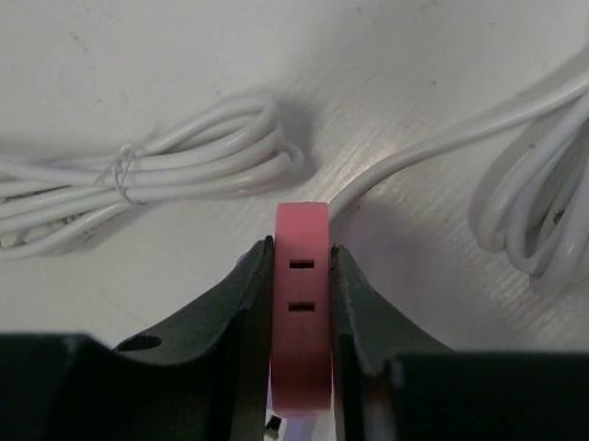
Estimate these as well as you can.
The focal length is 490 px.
**Question:** Which one is closer to the lens, the point at (426, 263) or the point at (264, 322), in this image?
**Answer:** the point at (264, 322)

**Question:** Can you tell how far the point at (160, 95) is from the camera (millimeters)?
**Answer:** 250 mm

**Question:** Let me know the depth of the point at (234, 92). Report lengths in millimeters.
**Answer:** 238 mm

**Question:** How much farther off is the point at (31, 54) than the point at (400, 63) (millimeters)?
**Answer:** 61 mm

**Question:** How far is it from the point at (400, 63) over to the point at (31, 54) (millimeters)?
**Answer:** 204 mm

**Question:** Estimate depth: the point at (0, 434). Report lengths in millimeters.
**Answer:** 33 mm

**Question:** What's the as-the-crow-flies distance from the point at (0, 434) to the point at (264, 322) (millimeters)?
**Answer:** 64 mm

